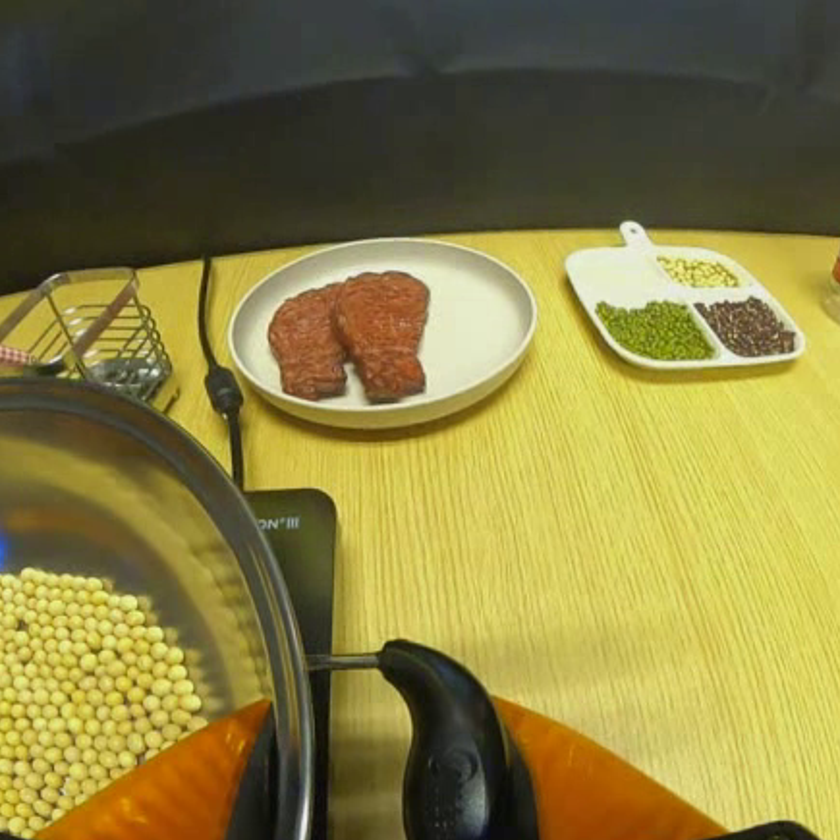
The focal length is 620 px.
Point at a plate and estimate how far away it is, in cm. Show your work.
Pixel: (479, 331)
Opposite edges: (228, 333), (532, 333)
Span in the image = 532 - 228 = 304 px
True span: about 20.5 cm
Distance from the camera = focal length * true span / span in the image = 620 * 20.5 / 304 = 41.8 cm
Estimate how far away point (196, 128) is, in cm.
43.1
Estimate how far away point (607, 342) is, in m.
0.401
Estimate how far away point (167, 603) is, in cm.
19.7
